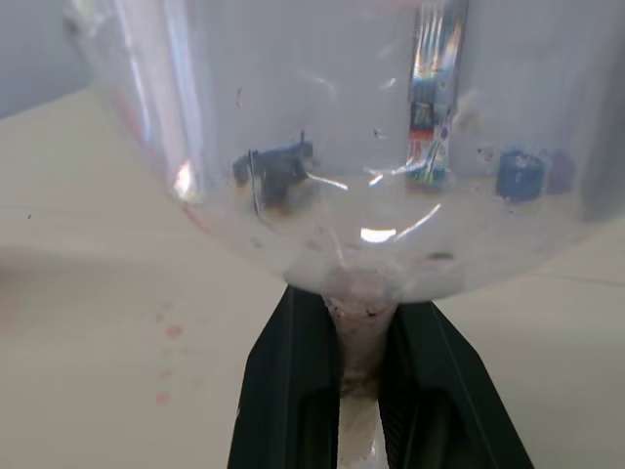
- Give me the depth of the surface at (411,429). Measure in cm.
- 6.3cm
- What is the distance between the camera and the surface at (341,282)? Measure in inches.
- 2.5in
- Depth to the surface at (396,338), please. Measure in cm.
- 6.6cm
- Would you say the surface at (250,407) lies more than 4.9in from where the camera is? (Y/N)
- N
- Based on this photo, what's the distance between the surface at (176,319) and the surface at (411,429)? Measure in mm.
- 149mm
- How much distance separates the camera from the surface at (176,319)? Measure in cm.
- 18.6cm
